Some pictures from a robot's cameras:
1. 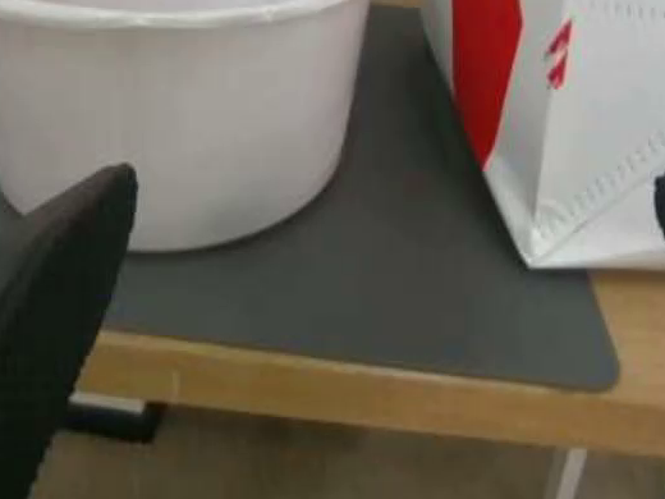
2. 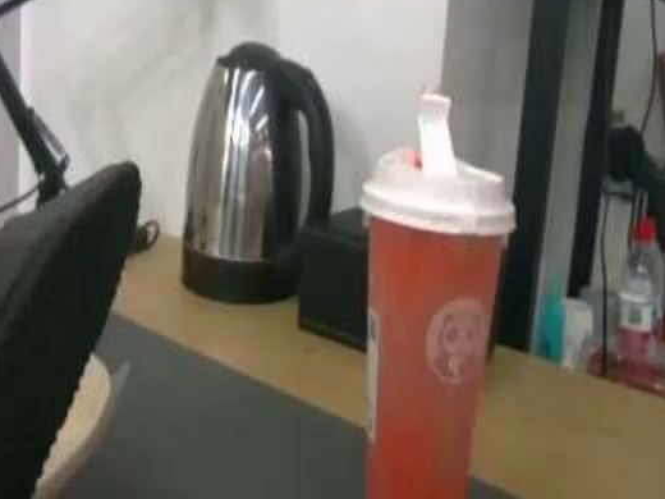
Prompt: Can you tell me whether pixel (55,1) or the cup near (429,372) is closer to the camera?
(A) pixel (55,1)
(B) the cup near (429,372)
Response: B

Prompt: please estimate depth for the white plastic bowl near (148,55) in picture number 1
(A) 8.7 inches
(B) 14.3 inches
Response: A

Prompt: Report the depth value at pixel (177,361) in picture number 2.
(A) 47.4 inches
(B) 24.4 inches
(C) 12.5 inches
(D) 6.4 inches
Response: B

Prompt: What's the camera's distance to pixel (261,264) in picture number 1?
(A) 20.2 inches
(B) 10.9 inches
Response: B

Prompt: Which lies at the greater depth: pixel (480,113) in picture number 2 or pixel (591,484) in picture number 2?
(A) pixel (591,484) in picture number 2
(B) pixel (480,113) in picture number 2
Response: B

